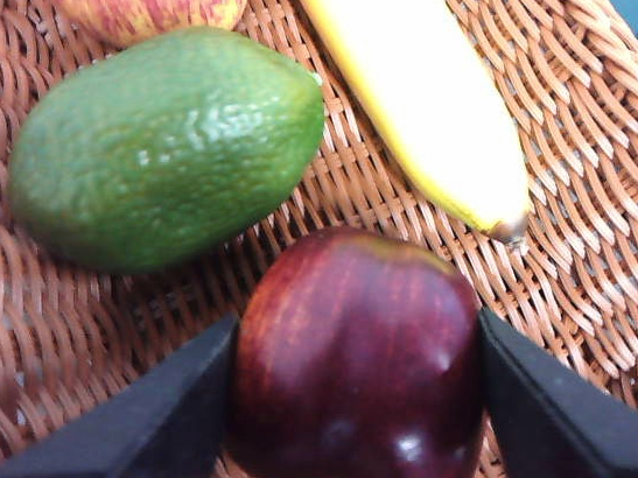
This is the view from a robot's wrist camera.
Q1. Before I do anything, I need to know how wide the green fruit at column 162, row 147 is.
A1. Around 55 millimeters across.

Q2. real length of the green fruit at column 162, row 147?
A2. Best guess, 83 millimeters.

Q3. For the basket at column 630, row 234 and the green fruit at column 162, row 147, whose distance to the camera is larger?
A3. I'd go with the basket.

Q4. How far away does the banana at column 404, row 70 sit from the point where this was shot?
A4. 154 millimeters.

